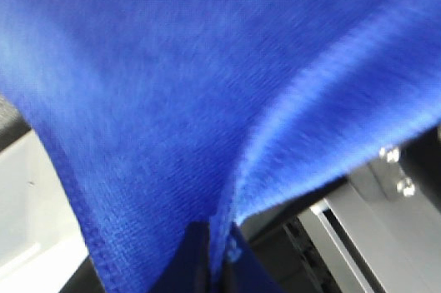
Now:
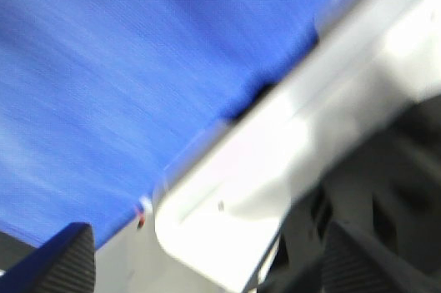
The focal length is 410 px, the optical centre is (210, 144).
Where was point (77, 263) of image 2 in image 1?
on the gripper
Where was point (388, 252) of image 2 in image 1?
on the gripper
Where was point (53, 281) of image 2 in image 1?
on the gripper
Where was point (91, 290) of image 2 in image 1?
on the gripper
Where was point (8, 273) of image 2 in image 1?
on the gripper
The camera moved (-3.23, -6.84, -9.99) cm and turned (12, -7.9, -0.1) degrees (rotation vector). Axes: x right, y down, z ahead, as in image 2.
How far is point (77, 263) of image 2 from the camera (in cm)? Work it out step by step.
Match in image 1: it moves with the camera, so can't triangulate
Depth by eye ≈ 10.5 cm
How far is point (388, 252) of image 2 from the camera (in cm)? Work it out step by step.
Match in image 1: it moves with the camera, so can't triangulate
Depth by eye ≈ 9.9 cm
